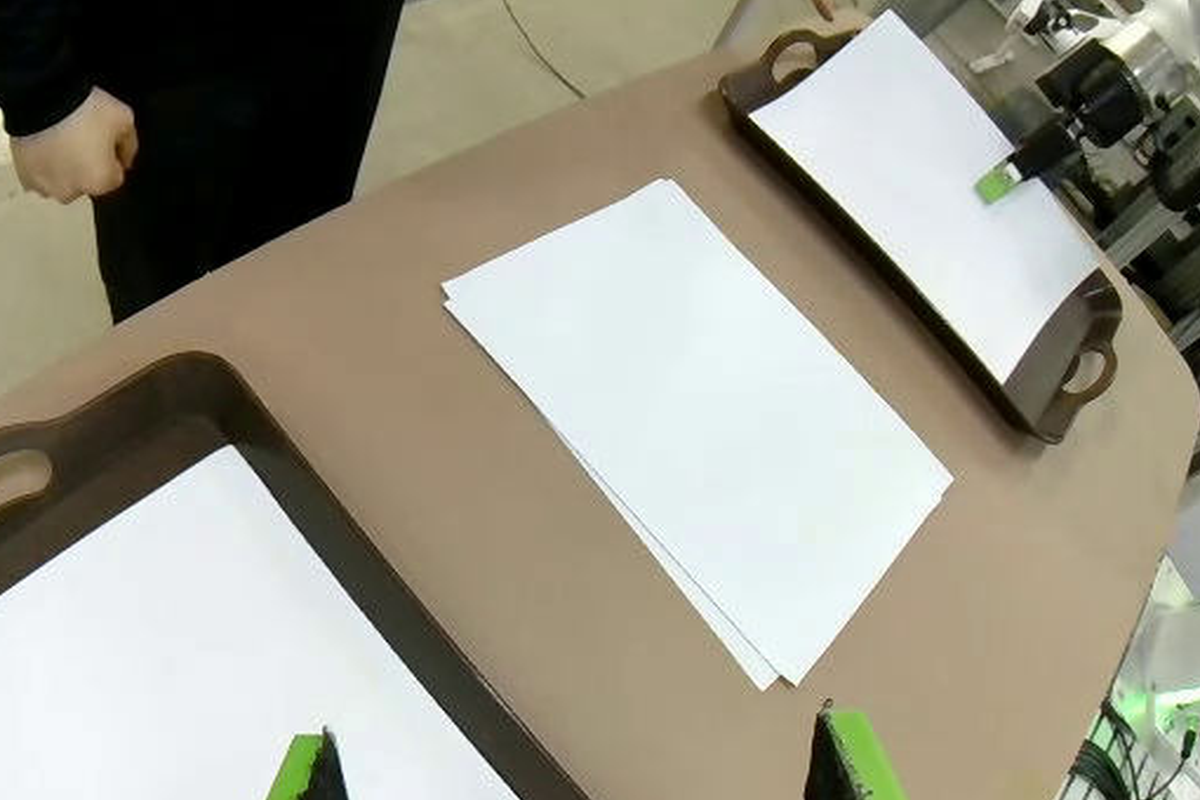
A ruler laid along the white sheet seen at (x=700, y=396) would read about 30.0 centimetres.
Measured from the camera, the closer of the white sheet seen at (x=700, y=396) and the paper seen at (x=881, y=125) is the white sheet.
